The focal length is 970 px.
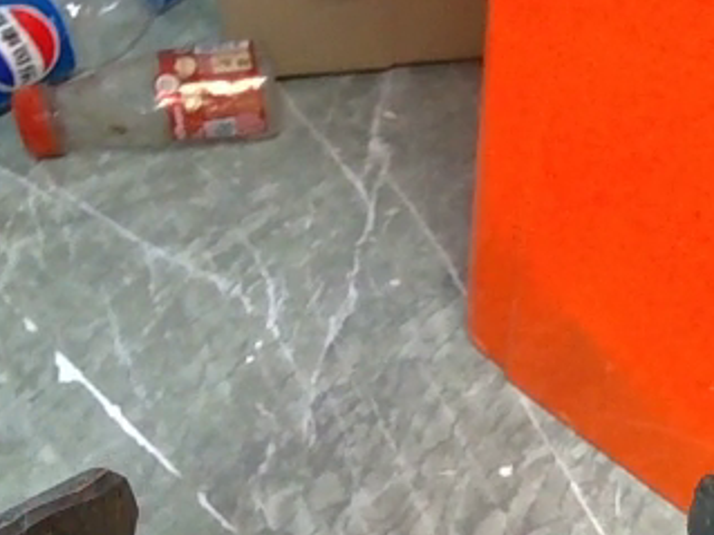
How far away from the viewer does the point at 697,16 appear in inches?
11.72

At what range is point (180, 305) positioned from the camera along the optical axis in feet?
1.754

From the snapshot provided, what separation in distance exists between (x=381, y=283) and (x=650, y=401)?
177mm

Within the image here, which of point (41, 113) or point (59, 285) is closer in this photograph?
point (59, 285)

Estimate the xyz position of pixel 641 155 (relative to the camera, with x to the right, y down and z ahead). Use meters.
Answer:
(0.104, -0.040, 0.349)

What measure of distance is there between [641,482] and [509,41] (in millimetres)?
229

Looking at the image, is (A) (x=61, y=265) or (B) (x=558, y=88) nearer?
(B) (x=558, y=88)

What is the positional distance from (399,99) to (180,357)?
0.789 ft

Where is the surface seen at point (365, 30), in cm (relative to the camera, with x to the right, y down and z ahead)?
(0.8, -14.7, 62.9)

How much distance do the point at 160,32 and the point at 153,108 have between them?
0.119 m

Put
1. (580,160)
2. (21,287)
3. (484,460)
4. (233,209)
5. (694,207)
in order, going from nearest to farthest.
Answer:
(694,207) < (580,160) < (484,460) < (21,287) < (233,209)

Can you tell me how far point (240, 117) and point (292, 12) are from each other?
7.4 centimetres

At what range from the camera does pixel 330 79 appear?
661mm

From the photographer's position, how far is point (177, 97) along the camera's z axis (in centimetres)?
57.9

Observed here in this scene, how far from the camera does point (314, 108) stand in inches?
25.23

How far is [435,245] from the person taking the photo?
1.856ft

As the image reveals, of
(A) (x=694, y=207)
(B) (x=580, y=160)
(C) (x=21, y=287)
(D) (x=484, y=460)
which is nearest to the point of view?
(A) (x=694, y=207)

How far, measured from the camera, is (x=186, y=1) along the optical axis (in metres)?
0.705

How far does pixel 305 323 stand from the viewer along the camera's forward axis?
52.7 centimetres

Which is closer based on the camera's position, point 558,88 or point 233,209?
point 558,88

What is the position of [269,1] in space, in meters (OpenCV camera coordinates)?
(-0.049, -0.155, 0.598)

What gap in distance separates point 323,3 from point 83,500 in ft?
1.674

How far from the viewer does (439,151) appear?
0.619 m
